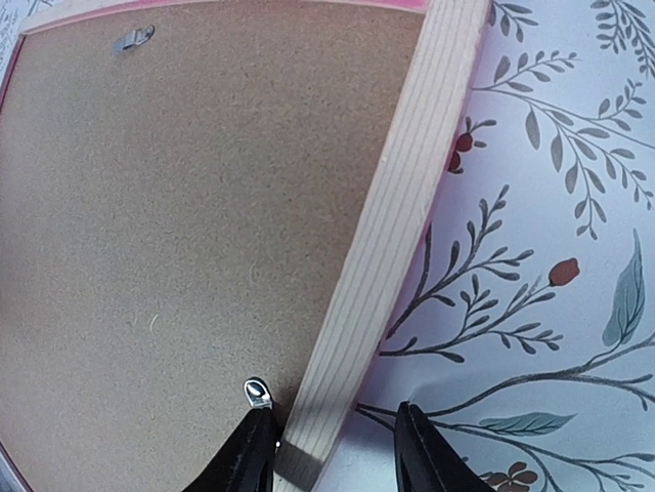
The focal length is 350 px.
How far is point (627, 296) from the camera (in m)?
0.07
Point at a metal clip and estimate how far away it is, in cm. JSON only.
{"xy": [257, 393], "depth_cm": 10.2}
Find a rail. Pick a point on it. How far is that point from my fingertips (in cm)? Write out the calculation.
Where the fingertips would meet: pixel (334, 423), depth ~ 9.3 cm
Rail: pixel (399, 205), depth ~ 8.6 cm
Forward = object depth - fingertip depth = 8.6 - 9.3 = -0.7 cm
Right of the fingertips ~ 1.6 cm
Down from the fingertips ~ -6.2 cm
Straight-line distance = sqrt(forward**2 + right**2 + down**2) = sqrt((-0.7)**2 + 1.6**2 + (-6.2)**2) = 6.4 cm
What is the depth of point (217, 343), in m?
0.11
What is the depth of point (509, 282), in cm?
8.6
